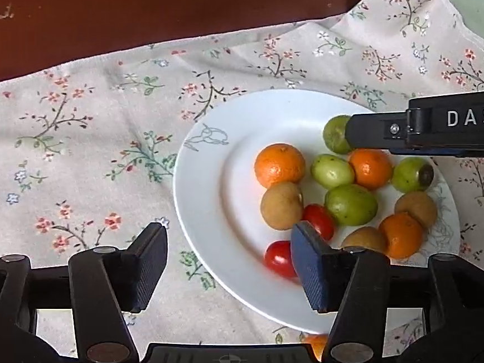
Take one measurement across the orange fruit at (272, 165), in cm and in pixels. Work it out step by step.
True span ≈ 3.3 cm
Endpoints: (254, 169), (304, 160)
Span in the image = √((304 - 254)² + (169 - 160)²) = 51 px
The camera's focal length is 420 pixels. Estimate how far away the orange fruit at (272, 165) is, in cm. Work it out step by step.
Depth = focal length · true span / span in the image = 420 · 3.3 / 51 = 27.2 cm
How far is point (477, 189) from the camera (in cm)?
31.0
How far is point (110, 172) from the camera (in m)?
0.271
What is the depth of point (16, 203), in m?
0.244
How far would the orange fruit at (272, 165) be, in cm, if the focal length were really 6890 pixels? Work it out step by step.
Depth = focal length · true span / span in the image = 6890 · 3.3 / 51 = 445.8 cm
